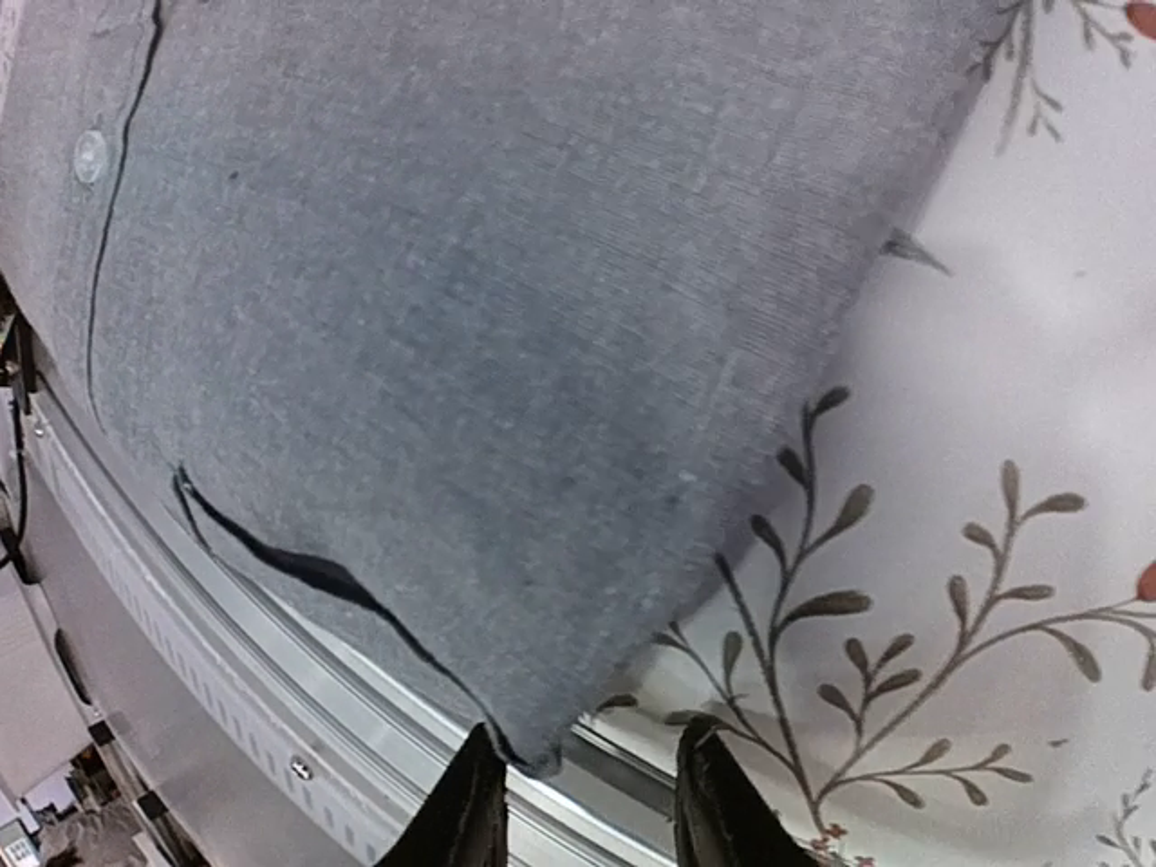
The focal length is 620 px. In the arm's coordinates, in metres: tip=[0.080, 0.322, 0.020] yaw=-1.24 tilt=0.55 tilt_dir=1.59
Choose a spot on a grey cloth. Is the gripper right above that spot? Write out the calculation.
Grey cloth: at (531, 242)
Spot straight below the gripper: (624, 702)
Offset right in the image ≈ 0.001 m
Offset up in the image ≈ 0.078 m
Image right, in the arm's axes = (cos(yaw), sin(yaw)) = (cos(-1.24), sin(-1.24)) = (0.325, -0.946)
Image up, in the arm's axes = (-sin(yaw), cos(yaw)) = (0.946, 0.325)
Move = offset right × image right + offset up × image up = 0.001 × (0.325, -0.946) + 0.078 × (0.946, 0.325) = (0.074, 0.024) m
Target = tip + move = (0.080, 0.322) + (0.074, 0.024) = (0.154, 0.346) m
Distance to move = √(0.074² + 0.024²) = 0.078 m
Lined up (within 0.02 m)? 0.078 ≥ 0.02, so no
